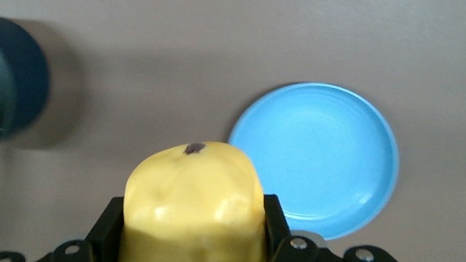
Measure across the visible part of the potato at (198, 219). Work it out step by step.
Physical size ≈ 5.3 cm
Opposite edges: (124, 219), (265, 219)
Apparent size = 265 - 124 = 141 px
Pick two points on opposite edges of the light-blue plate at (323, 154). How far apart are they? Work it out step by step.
Physical size ≈ 19.1 cm
Opposite edges: (277, 89), (371, 219)
Apparent size = sqrt((371 - 277)^2 + (219 - 89)^2) = 160 px
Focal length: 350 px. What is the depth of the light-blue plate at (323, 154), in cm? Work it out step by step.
Distance = focal length * physical size / apparent size = 350 * 19.1 / 160 = 41.8 cm
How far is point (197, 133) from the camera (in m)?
0.442
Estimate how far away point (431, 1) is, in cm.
38.8
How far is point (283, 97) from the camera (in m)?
0.408
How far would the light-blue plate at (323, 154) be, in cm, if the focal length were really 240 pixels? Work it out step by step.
Distance = focal length * physical size / apparent size = 240 * 19.1 / 160 = 28.6 cm
